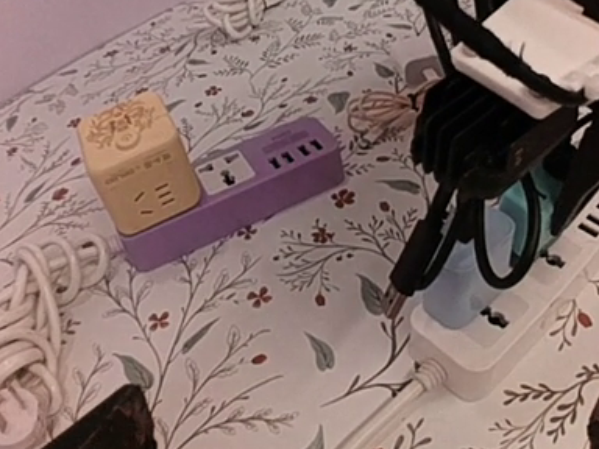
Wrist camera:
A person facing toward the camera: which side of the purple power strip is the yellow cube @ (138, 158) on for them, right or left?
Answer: right
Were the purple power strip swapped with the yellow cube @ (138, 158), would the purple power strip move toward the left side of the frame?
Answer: yes
